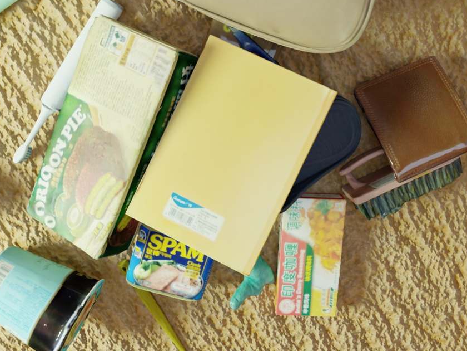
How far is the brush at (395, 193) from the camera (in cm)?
60.3
